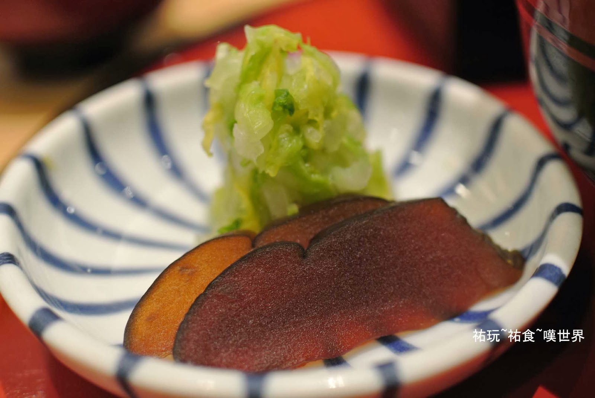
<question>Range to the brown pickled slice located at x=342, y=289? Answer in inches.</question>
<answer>Roughly 4.9 in.</answer>
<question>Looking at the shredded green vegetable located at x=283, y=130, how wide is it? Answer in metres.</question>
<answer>About 0.031 m.</answer>
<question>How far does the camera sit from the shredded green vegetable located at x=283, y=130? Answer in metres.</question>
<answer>Around 0.139 m.</answer>
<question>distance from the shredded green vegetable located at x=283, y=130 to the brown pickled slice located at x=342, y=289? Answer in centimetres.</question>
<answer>About 3.0 cm, straight-line.</answer>
